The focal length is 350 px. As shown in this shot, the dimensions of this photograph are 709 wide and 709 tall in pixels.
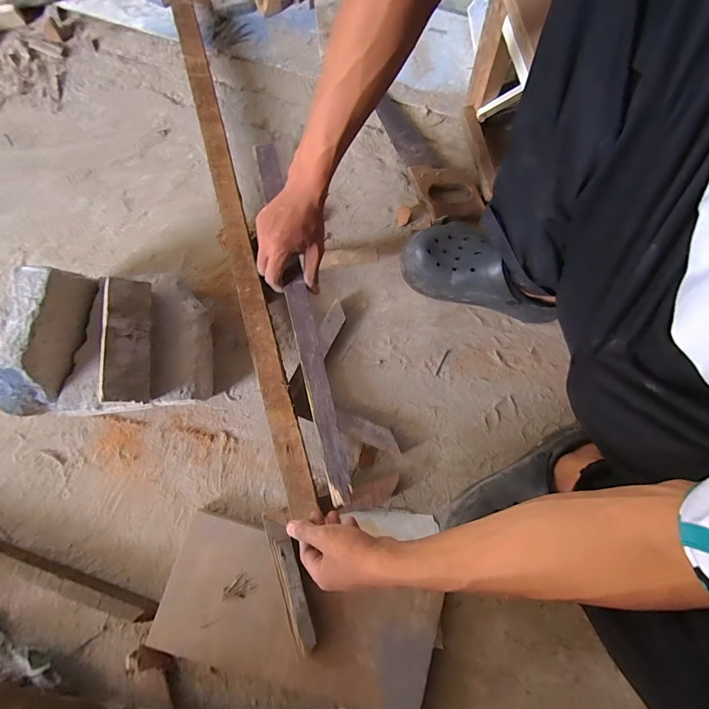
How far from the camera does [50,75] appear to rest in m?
0.682

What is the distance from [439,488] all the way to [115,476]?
0.494 metres

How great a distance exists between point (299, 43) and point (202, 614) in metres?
0.975

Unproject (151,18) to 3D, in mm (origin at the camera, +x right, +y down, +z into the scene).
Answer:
(-387, -647, 702)

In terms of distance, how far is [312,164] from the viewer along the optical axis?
15.87 inches

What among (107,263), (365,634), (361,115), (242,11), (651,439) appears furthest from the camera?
(242,11)

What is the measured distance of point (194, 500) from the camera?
0.544 m

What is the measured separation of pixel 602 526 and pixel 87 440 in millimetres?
667

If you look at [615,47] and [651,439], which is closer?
[615,47]

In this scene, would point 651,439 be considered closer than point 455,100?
Yes

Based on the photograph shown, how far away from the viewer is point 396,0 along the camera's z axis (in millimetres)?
284

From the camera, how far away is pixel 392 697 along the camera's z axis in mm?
464

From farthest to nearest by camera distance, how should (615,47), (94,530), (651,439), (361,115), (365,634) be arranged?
(94,530), (365,634), (361,115), (651,439), (615,47)

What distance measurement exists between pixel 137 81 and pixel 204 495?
29.79 inches

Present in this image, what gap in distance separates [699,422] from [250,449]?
529 mm

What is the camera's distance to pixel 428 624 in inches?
19.44

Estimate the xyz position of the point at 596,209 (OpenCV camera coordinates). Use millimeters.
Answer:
(217, -129, 308)

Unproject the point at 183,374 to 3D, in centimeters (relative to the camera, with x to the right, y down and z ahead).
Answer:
(-24.3, 2.8, 51.9)

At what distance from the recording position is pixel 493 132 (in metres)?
0.629

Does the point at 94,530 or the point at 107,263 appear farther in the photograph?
the point at 107,263

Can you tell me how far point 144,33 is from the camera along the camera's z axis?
708mm

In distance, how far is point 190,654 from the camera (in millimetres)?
496

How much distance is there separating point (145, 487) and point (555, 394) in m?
0.653
